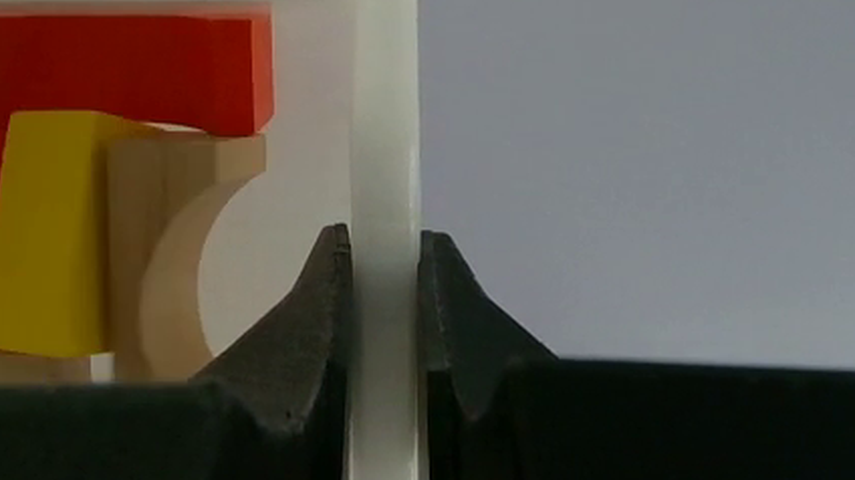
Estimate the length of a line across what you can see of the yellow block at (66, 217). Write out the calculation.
Actual size: about 4.3 cm
Edges: (43, 354), (85, 112)
Size in pixels = sqrt((85 - 43)^2 + (354 - 112)^2) = 246 px
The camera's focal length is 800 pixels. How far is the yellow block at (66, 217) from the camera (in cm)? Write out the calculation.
Distance from the camera = focal length * actual size / size in pixels = 800 * 4.3 / 246 = 14.0 cm
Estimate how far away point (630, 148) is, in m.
0.540
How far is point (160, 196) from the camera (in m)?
0.145
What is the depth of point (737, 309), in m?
0.583
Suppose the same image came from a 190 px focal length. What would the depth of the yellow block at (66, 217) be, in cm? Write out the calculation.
Distance from the camera = focal length * actual size / size in pixels = 190 * 4.3 / 246 = 3.3 cm
